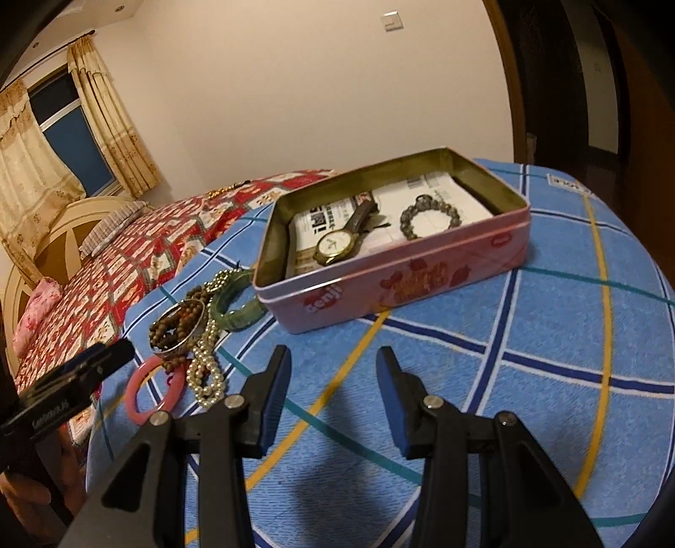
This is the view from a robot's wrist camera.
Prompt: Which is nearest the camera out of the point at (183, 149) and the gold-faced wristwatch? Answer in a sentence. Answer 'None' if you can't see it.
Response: Of the point at (183, 149) and the gold-faced wristwatch, the one in front from the camera's view is the gold-faced wristwatch.

